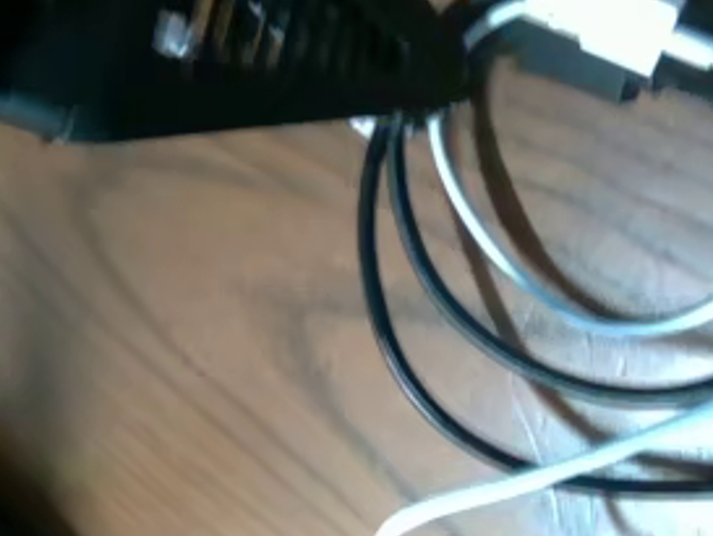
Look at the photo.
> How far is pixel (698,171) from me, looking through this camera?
17.0 cm.
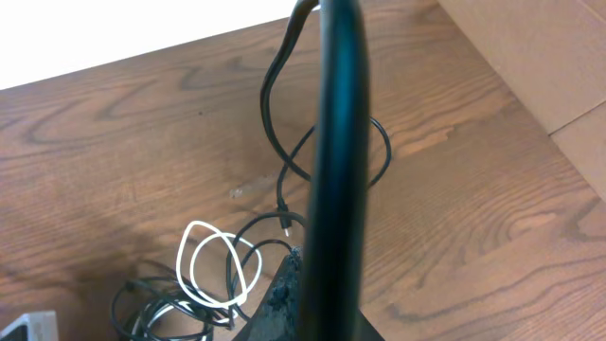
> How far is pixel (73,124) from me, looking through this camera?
47.6 cm.
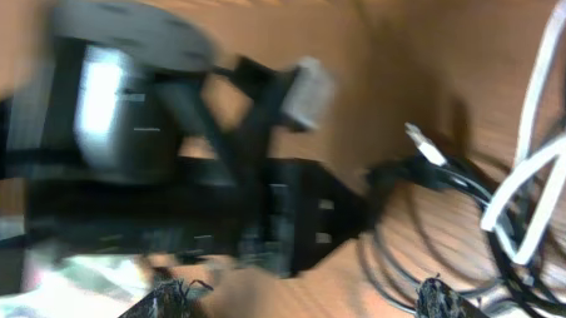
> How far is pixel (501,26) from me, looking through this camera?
24.0 cm.
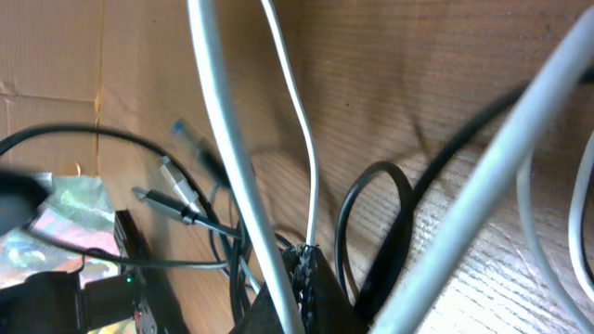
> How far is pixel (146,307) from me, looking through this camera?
38.9 cm.
